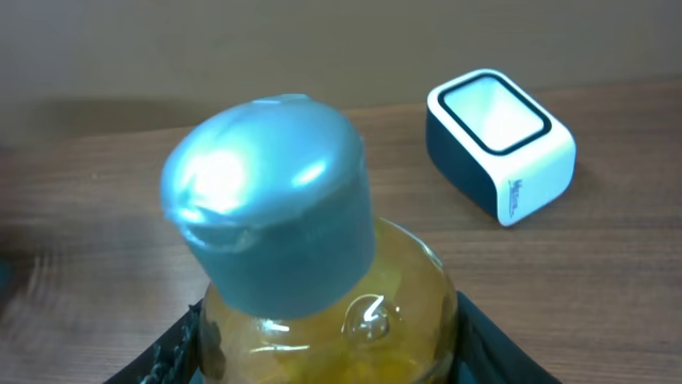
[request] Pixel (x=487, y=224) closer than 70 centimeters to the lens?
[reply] yes
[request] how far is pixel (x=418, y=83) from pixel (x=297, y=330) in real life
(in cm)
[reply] They're about 44.3 centimeters apart.
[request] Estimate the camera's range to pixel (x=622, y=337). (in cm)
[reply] It's 22.5 centimeters away.
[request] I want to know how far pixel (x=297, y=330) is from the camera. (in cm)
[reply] I'd estimate 7.0 centimeters.
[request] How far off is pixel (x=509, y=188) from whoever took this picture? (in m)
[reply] About 0.277 meters.
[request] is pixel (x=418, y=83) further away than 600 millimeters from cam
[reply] no
